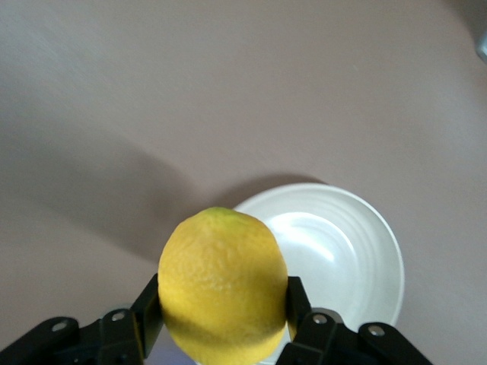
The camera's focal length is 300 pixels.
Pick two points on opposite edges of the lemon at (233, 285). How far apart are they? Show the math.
Actual size ≈ 5.6 cm
Edge pixels: (158, 285), (286, 285)
Size in pixels = 286 - 158 = 128 px
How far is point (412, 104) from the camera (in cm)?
27.4
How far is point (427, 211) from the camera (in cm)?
29.5
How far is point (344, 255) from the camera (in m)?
0.268
